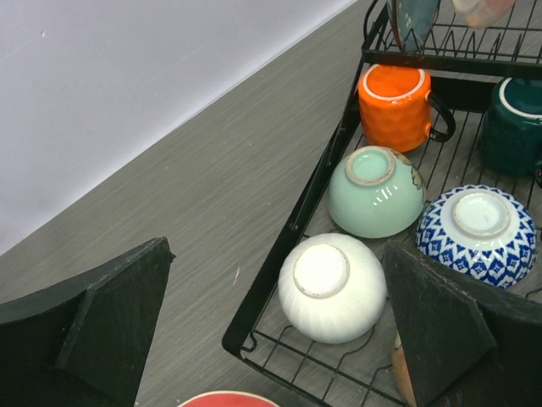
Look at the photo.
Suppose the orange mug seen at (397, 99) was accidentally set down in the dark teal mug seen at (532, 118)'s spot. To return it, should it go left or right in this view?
left

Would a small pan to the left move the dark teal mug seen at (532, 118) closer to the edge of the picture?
yes

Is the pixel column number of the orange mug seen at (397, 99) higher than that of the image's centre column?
yes

